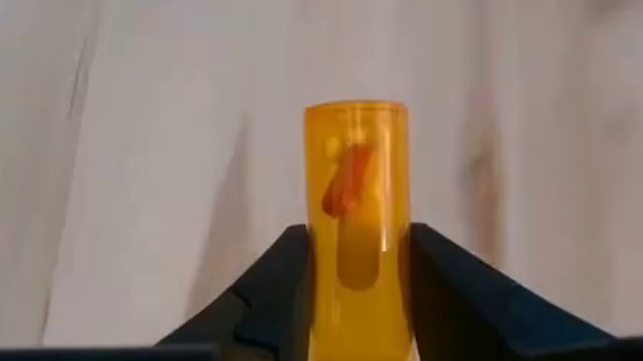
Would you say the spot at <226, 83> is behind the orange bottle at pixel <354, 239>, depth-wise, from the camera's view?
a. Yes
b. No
a
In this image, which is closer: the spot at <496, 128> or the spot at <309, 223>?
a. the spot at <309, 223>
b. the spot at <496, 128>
a
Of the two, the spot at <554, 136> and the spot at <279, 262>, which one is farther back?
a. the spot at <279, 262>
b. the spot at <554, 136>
b
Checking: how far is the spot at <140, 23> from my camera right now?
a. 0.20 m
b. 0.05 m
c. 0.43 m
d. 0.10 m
a
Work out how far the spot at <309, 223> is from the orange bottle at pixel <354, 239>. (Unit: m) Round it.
0.01 m
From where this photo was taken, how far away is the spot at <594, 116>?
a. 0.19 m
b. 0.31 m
a
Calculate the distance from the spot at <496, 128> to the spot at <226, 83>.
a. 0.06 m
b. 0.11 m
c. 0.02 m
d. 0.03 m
b
